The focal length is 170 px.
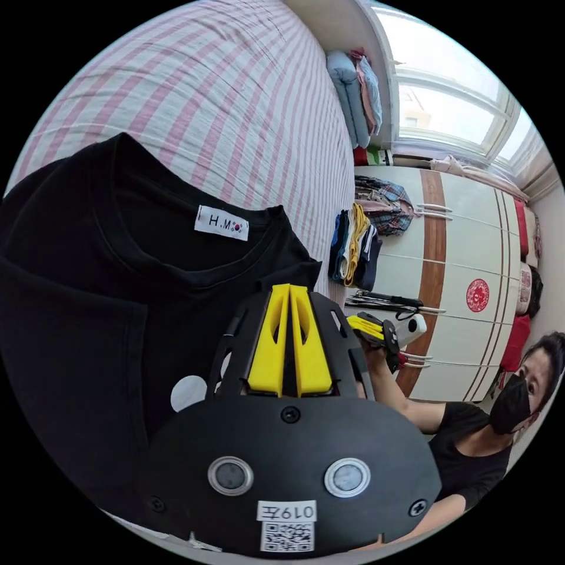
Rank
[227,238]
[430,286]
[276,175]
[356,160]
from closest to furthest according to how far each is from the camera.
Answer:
[227,238], [276,175], [430,286], [356,160]

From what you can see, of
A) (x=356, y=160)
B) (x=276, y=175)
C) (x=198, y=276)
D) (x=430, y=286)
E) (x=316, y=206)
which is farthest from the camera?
(x=356, y=160)

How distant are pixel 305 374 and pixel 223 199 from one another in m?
0.151

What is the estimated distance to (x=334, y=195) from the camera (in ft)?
1.556

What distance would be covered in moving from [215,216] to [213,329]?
105mm

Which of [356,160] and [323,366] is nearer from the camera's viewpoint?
[323,366]

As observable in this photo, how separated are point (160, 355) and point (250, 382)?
0.092 metres

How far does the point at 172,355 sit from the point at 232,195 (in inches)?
6.04

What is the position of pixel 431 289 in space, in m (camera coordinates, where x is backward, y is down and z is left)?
(-1.035, 0.037, -1.205)

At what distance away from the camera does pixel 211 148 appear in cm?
10.7

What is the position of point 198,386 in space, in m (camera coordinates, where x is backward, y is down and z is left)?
(-0.133, 0.100, 0.086)

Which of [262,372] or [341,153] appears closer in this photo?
[262,372]

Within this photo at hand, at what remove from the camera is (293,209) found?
0.264 meters

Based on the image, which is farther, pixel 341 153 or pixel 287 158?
pixel 341 153

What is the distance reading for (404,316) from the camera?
112.6 centimetres

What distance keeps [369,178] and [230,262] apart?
4.747ft

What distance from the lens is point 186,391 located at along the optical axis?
0.121m

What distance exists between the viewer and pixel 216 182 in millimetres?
123

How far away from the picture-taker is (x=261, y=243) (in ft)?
0.632

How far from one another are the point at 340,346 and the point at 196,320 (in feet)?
0.389

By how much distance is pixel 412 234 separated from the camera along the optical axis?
108.2 centimetres

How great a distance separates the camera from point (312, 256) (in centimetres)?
37.4

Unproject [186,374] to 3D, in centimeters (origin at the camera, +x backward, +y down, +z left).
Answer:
(-12.3, 8.1, 8.9)
